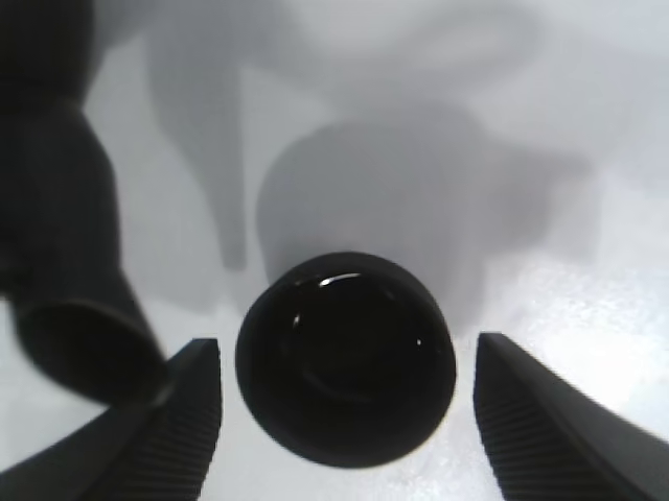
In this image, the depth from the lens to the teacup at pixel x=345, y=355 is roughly 137 millimeters.
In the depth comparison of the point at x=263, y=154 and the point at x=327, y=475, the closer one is the point at x=263, y=154.
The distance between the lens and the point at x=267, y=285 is 142 millimeters.
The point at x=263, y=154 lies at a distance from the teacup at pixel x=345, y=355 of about 56 millimeters.
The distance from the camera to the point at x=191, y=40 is 129 millimeters.
